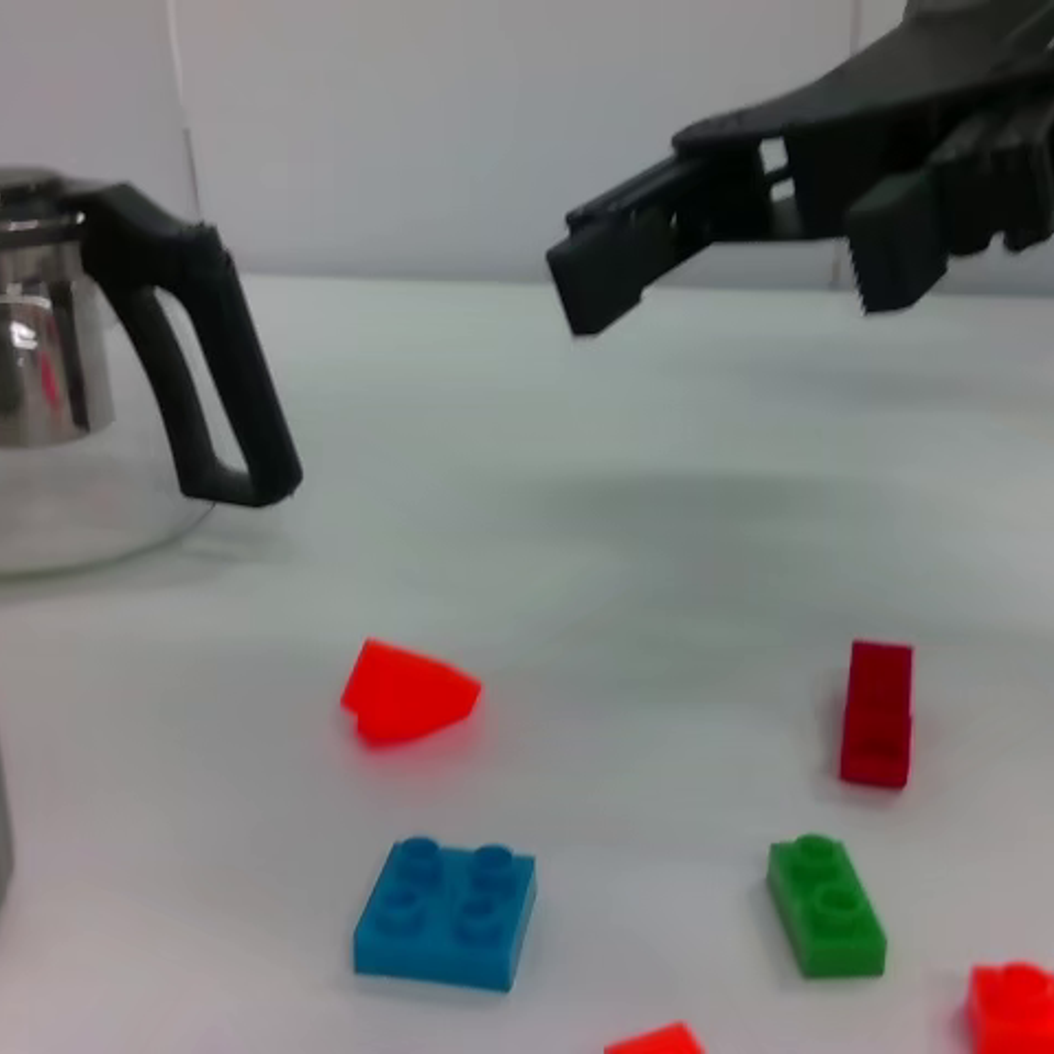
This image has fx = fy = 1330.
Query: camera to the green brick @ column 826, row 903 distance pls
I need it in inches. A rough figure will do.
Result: About 11 inches
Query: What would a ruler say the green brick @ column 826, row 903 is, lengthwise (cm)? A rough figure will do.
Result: About 3 centimetres
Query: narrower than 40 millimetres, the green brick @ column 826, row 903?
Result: Yes
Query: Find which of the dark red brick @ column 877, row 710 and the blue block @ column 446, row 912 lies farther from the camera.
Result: The dark red brick
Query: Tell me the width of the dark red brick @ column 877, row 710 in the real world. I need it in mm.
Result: About 16 millimetres
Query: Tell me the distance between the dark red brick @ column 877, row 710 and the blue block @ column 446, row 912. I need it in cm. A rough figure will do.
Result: About 13 centimetres
